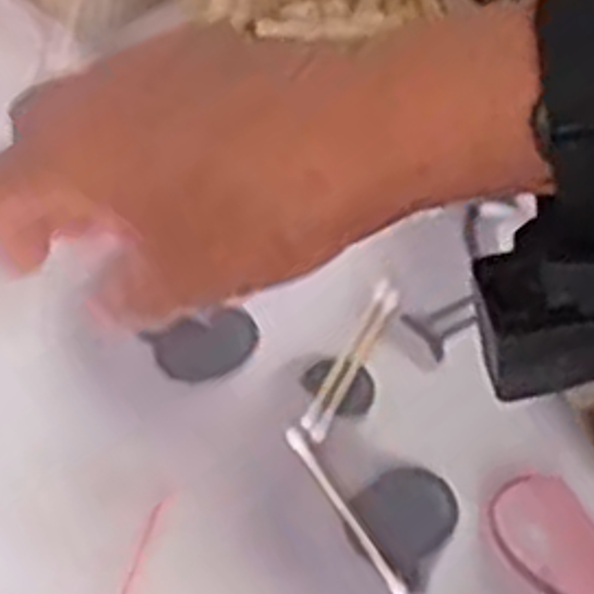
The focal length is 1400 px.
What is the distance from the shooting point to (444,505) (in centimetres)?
42.9

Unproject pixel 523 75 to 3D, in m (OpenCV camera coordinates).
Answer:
(0.050, -0.049, 0.304)

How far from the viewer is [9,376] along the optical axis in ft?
1.527

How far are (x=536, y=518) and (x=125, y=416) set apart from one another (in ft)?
0.435

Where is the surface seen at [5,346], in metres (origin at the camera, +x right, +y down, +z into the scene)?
(-0.095, 0.015, 0.473)

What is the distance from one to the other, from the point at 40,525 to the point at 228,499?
5.5 cm

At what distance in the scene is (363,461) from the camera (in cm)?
44.1

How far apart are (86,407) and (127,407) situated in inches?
0.51

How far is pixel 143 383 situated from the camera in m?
0.463

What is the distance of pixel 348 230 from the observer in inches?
13.09

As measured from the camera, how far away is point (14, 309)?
1.584ft

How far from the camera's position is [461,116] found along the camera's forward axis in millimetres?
309

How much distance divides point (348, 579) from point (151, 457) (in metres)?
0.074

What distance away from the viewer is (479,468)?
1.432 ft

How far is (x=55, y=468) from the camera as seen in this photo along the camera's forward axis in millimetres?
442

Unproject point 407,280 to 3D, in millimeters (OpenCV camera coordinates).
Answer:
(39, -6, 488)
